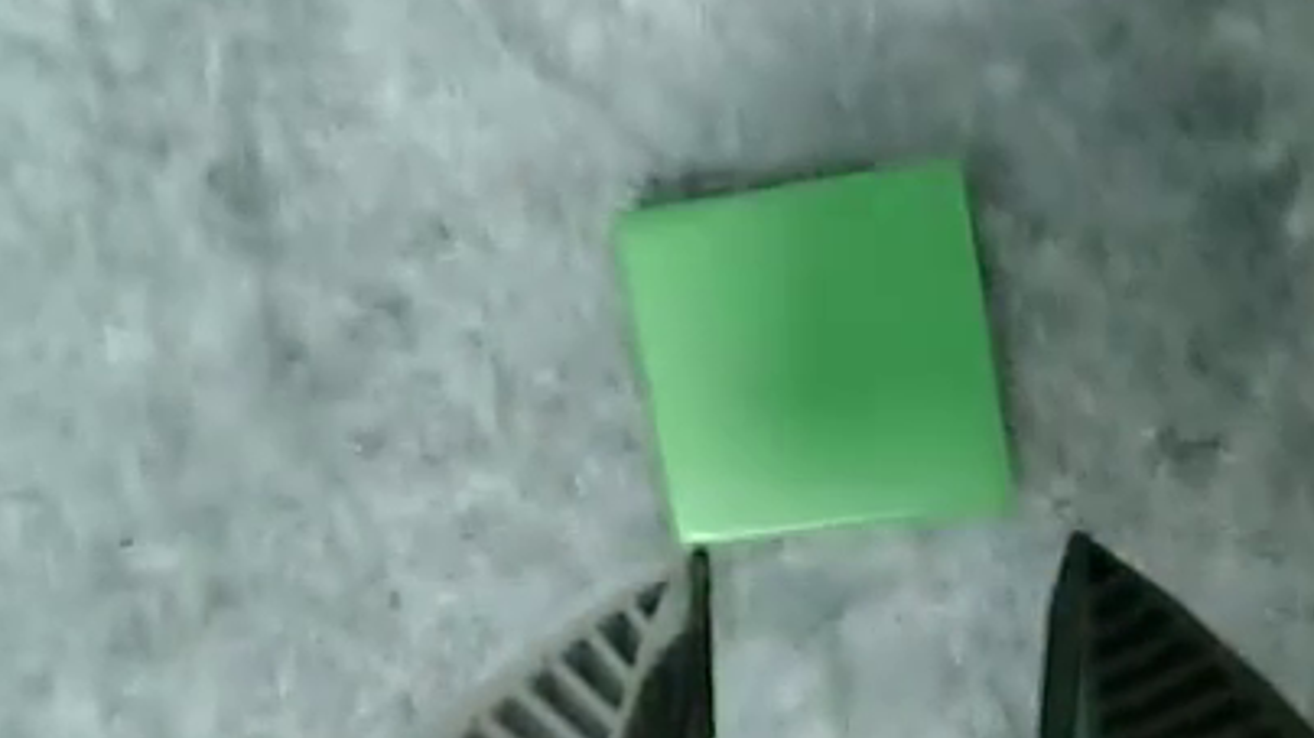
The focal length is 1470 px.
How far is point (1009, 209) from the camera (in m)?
0.151
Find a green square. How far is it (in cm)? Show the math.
Position in the image: (821, 346)
Edge pixels: (642, 381), (993, 333)
Size in pixels = sqrt((993 - 642)^2 + (381 - 333)^2) = 354 px
Real size: about 3.5 cm
Depth = focal length * real size / size in pixels = 1470 * 3.5 / 354 = 14.5 cm
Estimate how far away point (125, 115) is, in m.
0.154
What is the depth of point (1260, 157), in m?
0.148
